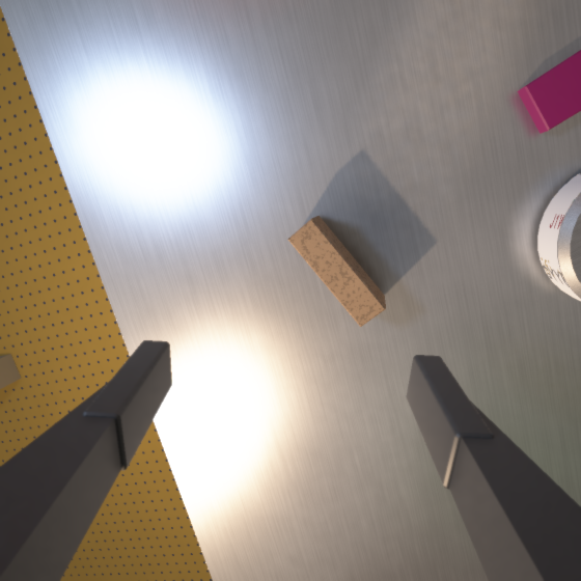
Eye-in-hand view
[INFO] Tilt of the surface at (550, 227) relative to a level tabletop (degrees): 90
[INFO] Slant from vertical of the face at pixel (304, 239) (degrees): 90
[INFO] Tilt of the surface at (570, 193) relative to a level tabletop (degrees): 90
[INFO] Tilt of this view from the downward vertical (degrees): 18
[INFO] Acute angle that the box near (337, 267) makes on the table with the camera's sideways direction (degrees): 49
